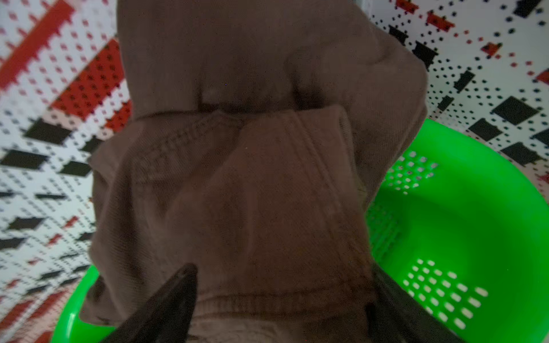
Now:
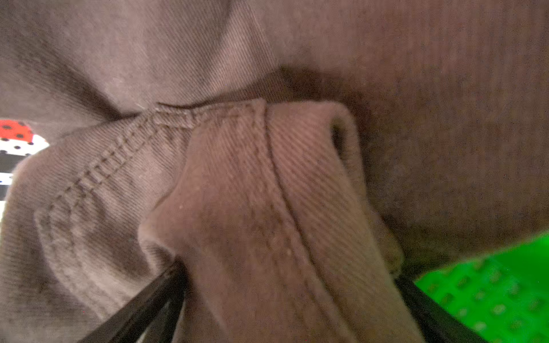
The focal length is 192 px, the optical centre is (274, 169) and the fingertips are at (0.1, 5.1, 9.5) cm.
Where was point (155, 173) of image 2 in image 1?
[210, 149]
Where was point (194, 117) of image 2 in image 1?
[243, 121]
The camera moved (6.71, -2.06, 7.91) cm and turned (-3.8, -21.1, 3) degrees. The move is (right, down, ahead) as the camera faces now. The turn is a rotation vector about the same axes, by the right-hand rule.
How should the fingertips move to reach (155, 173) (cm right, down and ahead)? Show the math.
Match in image 1: (210, 149)
Lens distortion: small
Corrected for the turn = (210, 149) rotated by (3.8, 21.1, -3) degrees = (281, 139)
Shift in x = 281 − 155 = 126 px
Pixels from centre = 281 − 274 = 7 px
Depth = (focal length × move right − pixels from centre × move ahead) / shift = (192 × 6.71 − 7 × 7.91) / 126 = (1288.32 − 55.37) / 126 = 1232.95 / 126 = 9.8 cm
Right of the camera = (x − centre x) × depth / focal length = (155 − 274) × 9.8 / 192 = -6.1 cm
Down from the camera = (y − centre y) × depth / focal length = (173 − 169) × 9.8 / 192 = 0.2 cm
From the fingertips = (right, down, depth) − fingertips = (-6.1, 0.2, 9.8) − (0.1, 5.1, 9.5) = (-6.2, -4.9, 0.3) cm
Is that point where the fingertips would close? no
